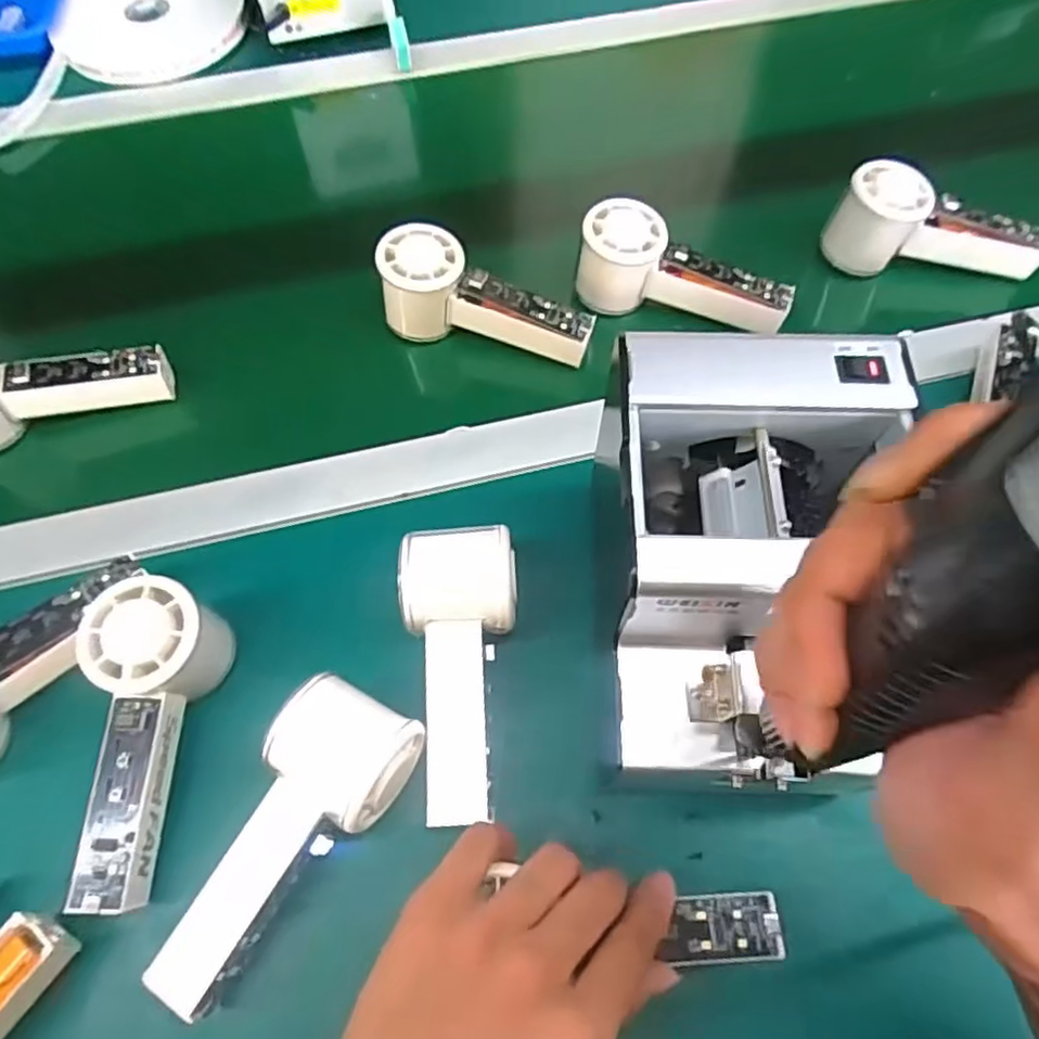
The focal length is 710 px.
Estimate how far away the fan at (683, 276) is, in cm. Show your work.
Endpoints: (577, 263), (794, 289)
True span ≈ 15.4 cm
Apparent span = sqrt((794 - 577)^2 + (289 - 263)^2) = 219 px
Depth = focal length * true span / apparent span = 710 * 15.4 / 219 = 49.9 cm
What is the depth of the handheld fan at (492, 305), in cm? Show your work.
Endpoints: (380, 282), (594, 316)
True span ≈ 14.8 cm
Apparent span = sqrt((594 - 380)^2 + (316 - 282)^2) = 217 px
Depth = focal length * true span / apparent span = 710 * 14.8 / 217 = 48.4 cm
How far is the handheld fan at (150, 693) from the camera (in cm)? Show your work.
Endpoints: (156, 574), (138, 909)
True span ≈ 16.7 cm
Apparent span = sqrt((156 - 138)^2 + (909 - 574)^2) = 335 px
Depth = focal length * true span / apparent span = 710 * 16.7 / 335 = 35.4 cm
